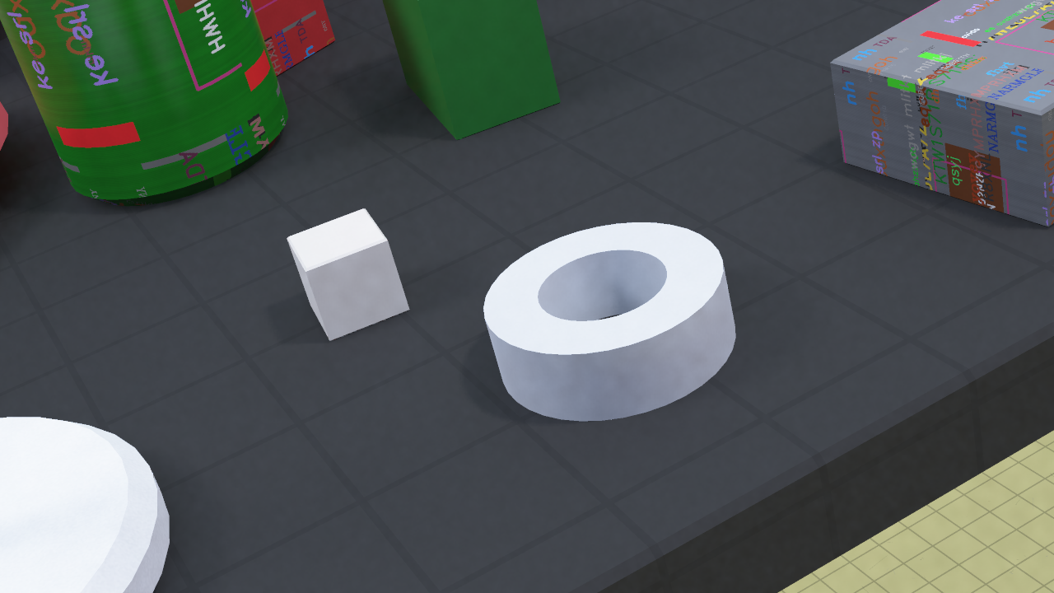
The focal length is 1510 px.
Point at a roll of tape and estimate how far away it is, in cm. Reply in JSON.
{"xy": [621, 347], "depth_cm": 34.1}
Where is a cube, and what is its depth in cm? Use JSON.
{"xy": [348, 273], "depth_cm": 40.4}
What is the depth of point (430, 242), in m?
0.448
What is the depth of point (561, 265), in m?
0.378
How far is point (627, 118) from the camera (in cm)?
49.0
